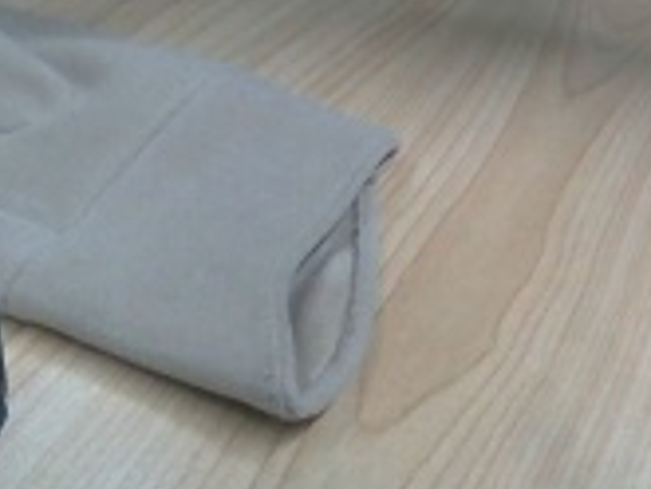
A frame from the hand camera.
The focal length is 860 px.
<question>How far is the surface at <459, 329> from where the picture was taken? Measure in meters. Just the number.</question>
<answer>0.168</answer>
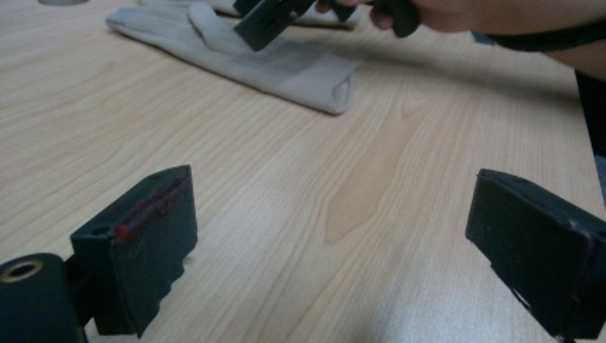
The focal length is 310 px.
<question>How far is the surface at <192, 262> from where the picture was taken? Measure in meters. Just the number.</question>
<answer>0.132</answer>
